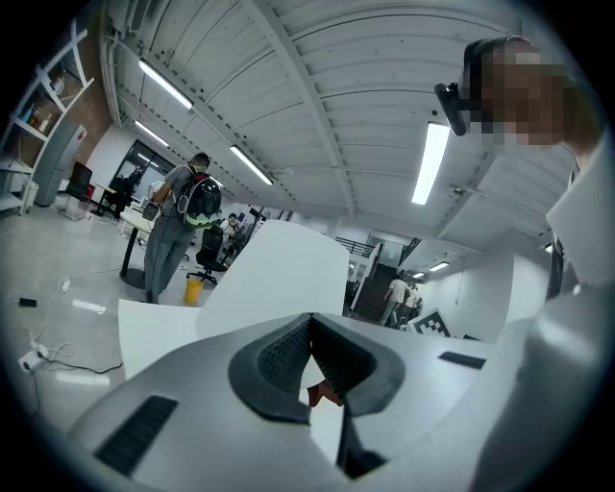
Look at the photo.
**Question:** Quick one: how much further out is pixel (428, 263) than pixel (212, 133)?
**Answer:** 1.69 m.

**Question:** Please tell me the depth of pixel (424, 138) as seen from the camera.
**Answer:** 1.20 m.

**Question:** Looking at this photo, what's the depth of pixel (271, 175)?
**Answer:** 3.45 m.

**Question:** Depth reading at pixel (265, 148)?
**Answer:** 2.59 m.

